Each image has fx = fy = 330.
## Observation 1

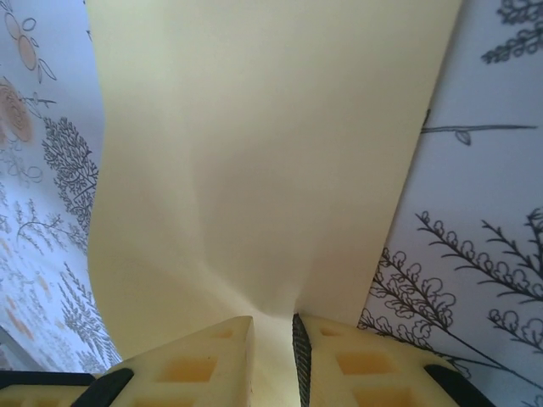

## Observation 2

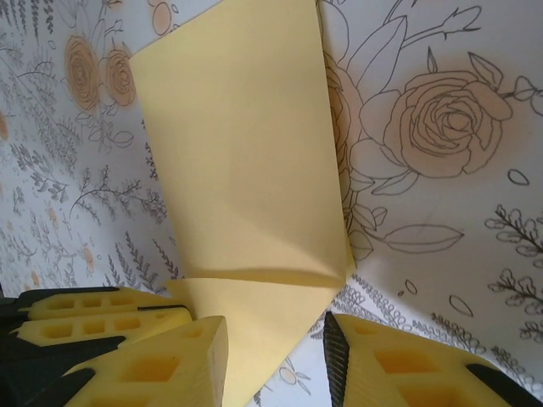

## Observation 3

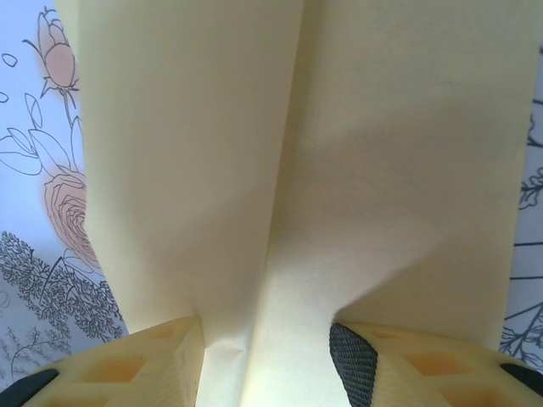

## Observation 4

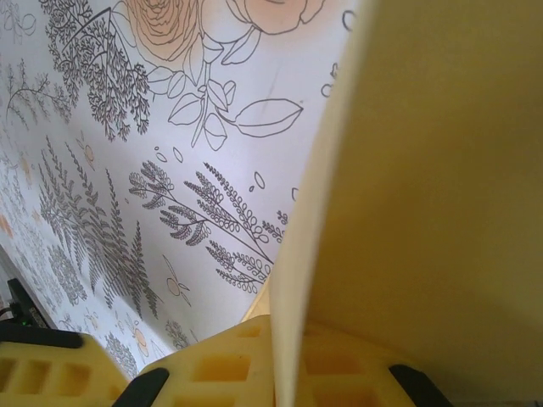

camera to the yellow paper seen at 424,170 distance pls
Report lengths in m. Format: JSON {"estimate_m": 0.054}
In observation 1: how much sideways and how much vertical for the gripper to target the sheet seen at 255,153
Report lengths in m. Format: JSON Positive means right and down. {"right_m": -0.005, "down_m": -0.049}
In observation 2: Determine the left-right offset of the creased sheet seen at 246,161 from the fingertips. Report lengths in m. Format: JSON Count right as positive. {"right_m": -0.011}
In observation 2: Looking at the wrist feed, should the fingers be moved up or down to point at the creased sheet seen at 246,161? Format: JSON {"estimate": "up"}
